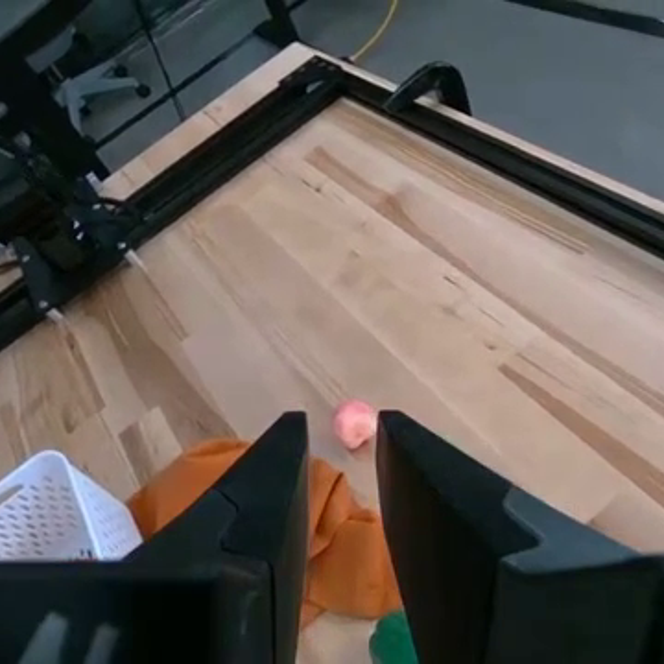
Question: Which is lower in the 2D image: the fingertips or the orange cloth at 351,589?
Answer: the orange cloth at 351,589

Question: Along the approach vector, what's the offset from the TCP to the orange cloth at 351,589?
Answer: approximately 0.189 meters

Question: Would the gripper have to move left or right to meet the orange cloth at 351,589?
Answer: right

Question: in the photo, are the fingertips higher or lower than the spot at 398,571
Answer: higher

